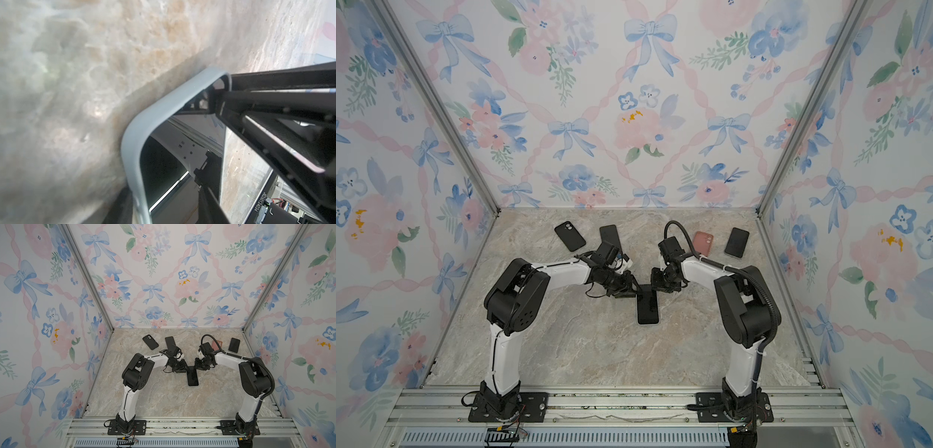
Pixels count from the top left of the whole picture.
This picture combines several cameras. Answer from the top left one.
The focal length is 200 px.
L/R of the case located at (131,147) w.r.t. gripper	left
